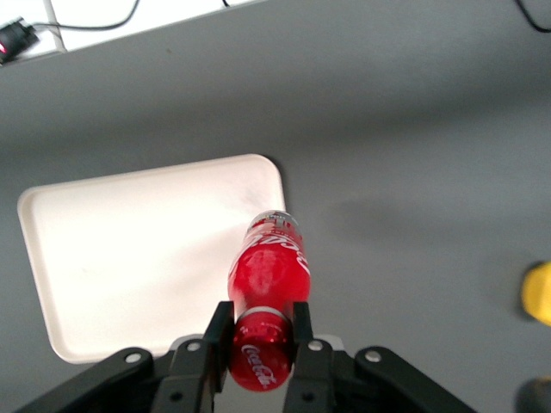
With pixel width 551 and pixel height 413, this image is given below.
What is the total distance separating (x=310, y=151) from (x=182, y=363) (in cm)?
36.5

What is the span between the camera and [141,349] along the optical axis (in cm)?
10.7

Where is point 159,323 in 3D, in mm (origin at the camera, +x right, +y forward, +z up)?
(-174, 481, -169)

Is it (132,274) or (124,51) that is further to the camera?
(132,274)

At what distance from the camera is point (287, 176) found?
1.454ft

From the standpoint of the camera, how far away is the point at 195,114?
44.0 cm

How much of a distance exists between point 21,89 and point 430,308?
63.8 cm

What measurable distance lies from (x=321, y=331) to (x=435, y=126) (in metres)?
0.316

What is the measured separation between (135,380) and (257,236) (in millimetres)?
123

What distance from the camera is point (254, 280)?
0.172 meters

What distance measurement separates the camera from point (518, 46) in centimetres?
40.5

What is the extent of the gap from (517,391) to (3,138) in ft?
2.636

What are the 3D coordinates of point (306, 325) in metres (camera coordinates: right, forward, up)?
(0.010, 0.125, -0.045)

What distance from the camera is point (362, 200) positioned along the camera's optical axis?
441 mm

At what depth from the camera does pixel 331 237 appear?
45.0cm

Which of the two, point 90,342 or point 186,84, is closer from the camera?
point 186,84

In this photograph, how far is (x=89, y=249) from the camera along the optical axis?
474mm

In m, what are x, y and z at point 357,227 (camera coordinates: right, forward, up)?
(0.105, 0.446, -0.028)

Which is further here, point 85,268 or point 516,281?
point 85,268

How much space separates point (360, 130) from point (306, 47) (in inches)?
4.95

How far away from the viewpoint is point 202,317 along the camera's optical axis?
0.475 meters
